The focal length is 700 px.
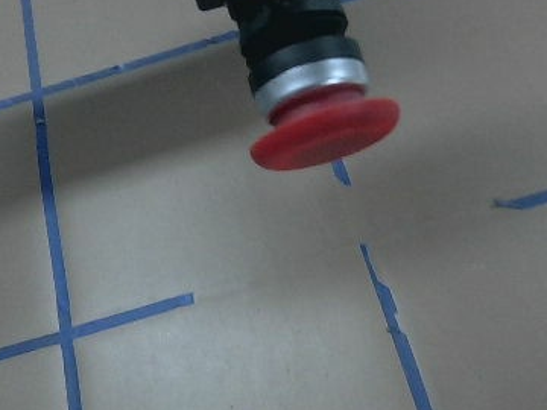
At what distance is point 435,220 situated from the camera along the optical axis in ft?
1.745

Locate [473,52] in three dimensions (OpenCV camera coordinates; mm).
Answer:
(170, -130, 598)

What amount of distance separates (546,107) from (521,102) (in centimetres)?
1.9

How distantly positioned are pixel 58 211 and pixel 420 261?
0.300m

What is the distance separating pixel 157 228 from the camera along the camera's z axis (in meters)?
0.567

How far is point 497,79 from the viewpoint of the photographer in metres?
0.582

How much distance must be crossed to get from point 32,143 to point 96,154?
6.4 centimetres

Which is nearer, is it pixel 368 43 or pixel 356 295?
pixel 356 295

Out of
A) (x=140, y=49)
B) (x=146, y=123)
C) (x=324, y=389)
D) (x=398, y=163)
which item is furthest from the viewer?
(x=140, y=49)

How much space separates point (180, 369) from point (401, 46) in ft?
1.087

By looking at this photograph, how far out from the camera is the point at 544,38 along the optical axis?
593mm

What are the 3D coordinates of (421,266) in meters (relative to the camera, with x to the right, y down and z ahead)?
(0.109, 0.045, 0.517)

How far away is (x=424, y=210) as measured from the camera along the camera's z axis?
1.763ft

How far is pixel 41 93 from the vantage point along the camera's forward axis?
65.3 cm

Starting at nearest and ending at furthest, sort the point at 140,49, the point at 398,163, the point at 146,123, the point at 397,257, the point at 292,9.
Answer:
the point at 292,9 < the point at 397,257 < the point at 398,163 < the point at 146,123 < the point at 140,49

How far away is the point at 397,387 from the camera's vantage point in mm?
479

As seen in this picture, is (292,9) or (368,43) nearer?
(292,9)

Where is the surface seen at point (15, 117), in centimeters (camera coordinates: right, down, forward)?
(-23.5, -8.0, 64.4)

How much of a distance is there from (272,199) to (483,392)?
214 millimetres

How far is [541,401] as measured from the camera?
0.460 metres

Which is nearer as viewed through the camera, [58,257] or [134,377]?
[134,377]

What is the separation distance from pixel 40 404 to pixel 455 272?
0.319 m

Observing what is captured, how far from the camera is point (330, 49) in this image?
196 millimetres
